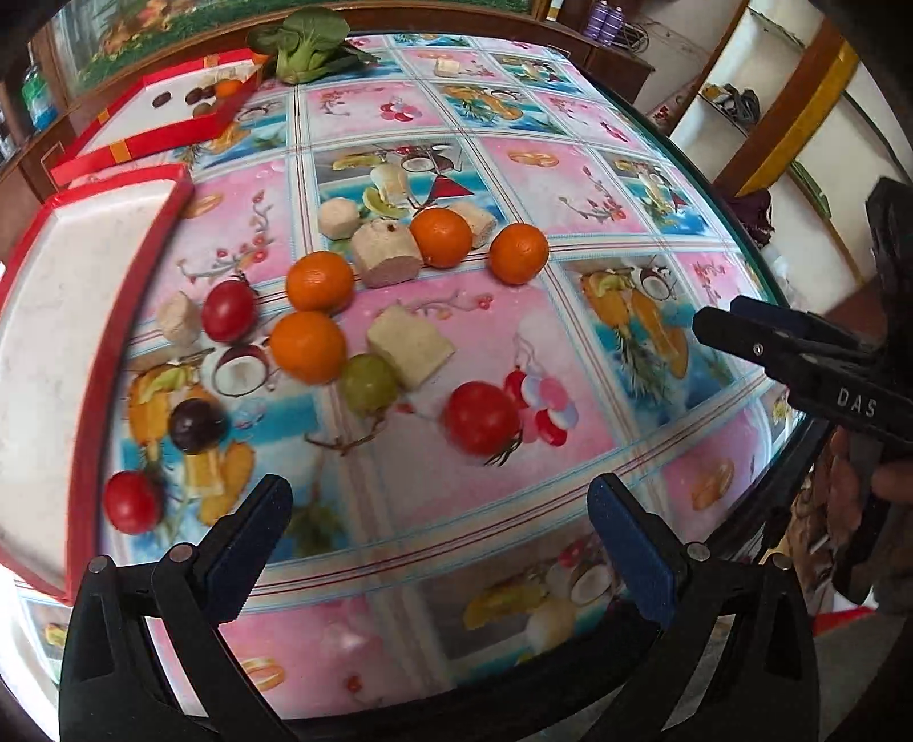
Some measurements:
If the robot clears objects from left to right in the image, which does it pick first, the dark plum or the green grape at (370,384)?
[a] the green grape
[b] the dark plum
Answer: b
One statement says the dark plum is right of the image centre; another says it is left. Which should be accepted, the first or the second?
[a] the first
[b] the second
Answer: b
